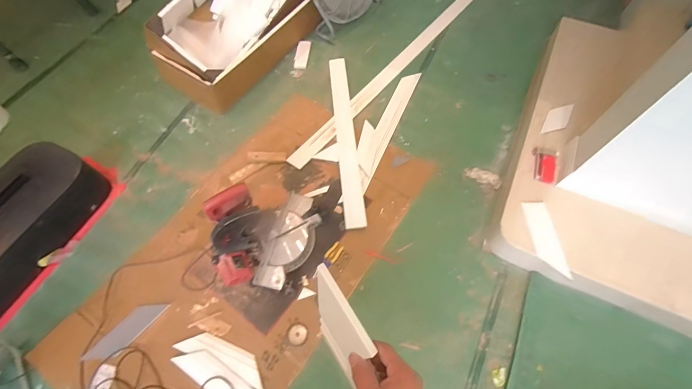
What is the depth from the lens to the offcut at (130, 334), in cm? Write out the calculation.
Edges: (81, 359), (169, 304)
Physical size parallel to the image plane ≈ 44.4 cm
Size in the image = √((169 - 81)² + (359 - 304)²) = 104 px
Focal length ≈ 330 px
Distance from the camera = focal length × physical size / size in the image = 330 × 44.4 / 104 = 140.9 cm
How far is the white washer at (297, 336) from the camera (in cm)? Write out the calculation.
Edges: (297, 323), (297, 346)
Physical size parallel to the image plane ≈ 9.4 cm
Size in the image = 346 - 323 = 23 px
Distance from the camera = focal length × physical size / size in the image = 330 × 9.4 / 23 = 134.9 cm
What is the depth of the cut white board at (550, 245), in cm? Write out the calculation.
Edges: (540, 202), (568, 279)
Physical size parallel to the image plane ≈ 34.7 cm
Size in the image = √((568 - 540)² + (279 - 202)²) = 82 px
Distance from the camera = focal length × physical size / size in the image = 330 × 34.7 / 82 = 139.6 cm
